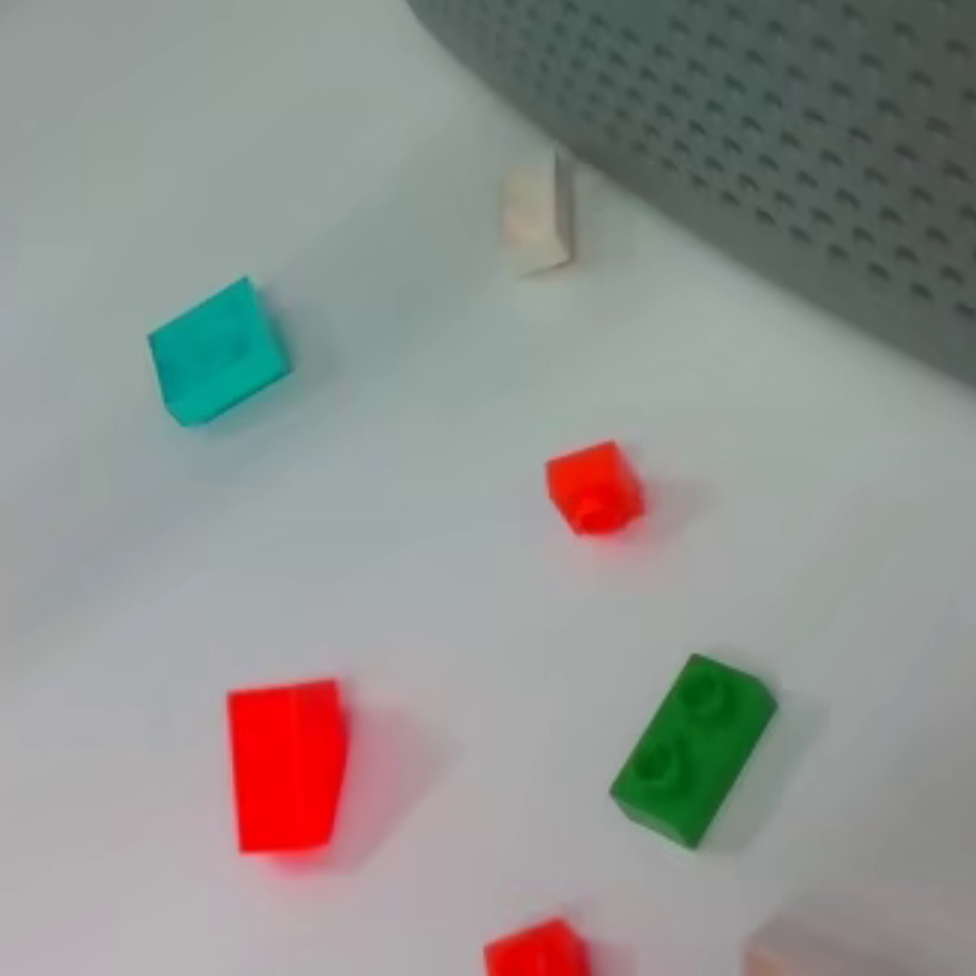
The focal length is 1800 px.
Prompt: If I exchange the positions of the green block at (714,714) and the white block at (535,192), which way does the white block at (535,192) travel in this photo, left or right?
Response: Right

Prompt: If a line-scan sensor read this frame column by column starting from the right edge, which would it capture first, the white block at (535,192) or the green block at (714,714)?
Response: The green block

